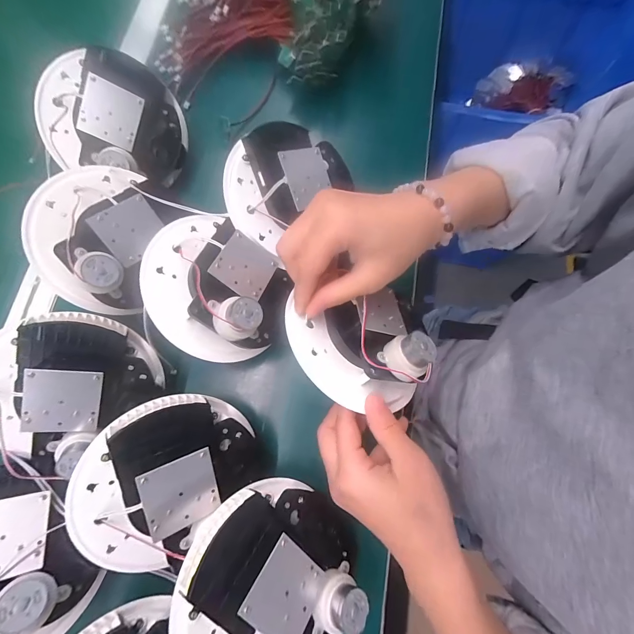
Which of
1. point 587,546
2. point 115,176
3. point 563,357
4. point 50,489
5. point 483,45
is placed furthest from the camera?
point 483,45

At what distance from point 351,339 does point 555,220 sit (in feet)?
0.649

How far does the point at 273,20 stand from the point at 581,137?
34.0cm

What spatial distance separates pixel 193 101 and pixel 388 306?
1.109ft

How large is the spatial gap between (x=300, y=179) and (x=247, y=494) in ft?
0.798

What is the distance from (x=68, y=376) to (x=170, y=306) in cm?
8.2

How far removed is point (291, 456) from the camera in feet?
0.904

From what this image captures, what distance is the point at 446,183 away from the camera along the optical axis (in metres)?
0.225

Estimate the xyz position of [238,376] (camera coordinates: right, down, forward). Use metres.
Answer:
(-0.073, 0.056, 0.299)

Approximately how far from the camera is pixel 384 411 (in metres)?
0.218

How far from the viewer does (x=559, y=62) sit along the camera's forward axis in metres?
0.771

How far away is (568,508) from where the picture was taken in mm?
182

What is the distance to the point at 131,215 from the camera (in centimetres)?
26.4

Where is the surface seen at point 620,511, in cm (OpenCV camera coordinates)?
(14.9, 9.6, 15.8)

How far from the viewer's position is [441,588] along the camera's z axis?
18.5cm

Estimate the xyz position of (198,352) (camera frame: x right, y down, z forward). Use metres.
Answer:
(-0.093, 0.028, 0.251)

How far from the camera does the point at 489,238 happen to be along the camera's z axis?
0.288 m

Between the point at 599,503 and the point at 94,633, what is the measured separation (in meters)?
0.305

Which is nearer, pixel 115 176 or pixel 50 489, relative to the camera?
pixel 50 489

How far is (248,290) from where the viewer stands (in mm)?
256

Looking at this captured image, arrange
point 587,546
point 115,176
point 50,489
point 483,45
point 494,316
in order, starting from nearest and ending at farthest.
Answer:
point 587,546 → point 50,489 → point 115,176 → point 494,316 → point 483,45

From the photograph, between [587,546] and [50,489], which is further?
[50,489]
